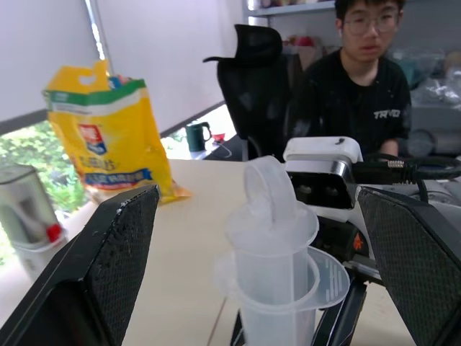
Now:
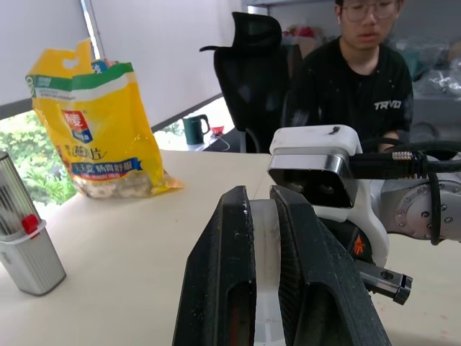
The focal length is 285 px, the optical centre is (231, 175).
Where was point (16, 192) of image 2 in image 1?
[40, 202]
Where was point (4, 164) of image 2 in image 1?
[31, 178]
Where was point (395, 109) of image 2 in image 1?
[394, 118]
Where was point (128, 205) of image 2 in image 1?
hidden
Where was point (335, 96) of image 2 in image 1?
[335, 106]
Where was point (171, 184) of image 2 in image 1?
[179, 193]
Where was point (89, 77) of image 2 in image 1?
[105, 93]
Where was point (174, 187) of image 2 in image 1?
[182, 195]
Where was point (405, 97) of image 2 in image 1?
[403, 106]
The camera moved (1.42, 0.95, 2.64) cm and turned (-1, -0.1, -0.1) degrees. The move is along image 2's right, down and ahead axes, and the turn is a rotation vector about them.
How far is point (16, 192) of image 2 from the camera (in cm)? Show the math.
In image 1: (40, 202)
Lens distortion: too large to triangulate
Estimated depth ≈ 32.9 cm
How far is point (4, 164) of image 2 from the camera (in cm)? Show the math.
In image 1: (31, 178)
Lens distortion: too large to triangulate
Estimated depth ≈ 31.4 cm
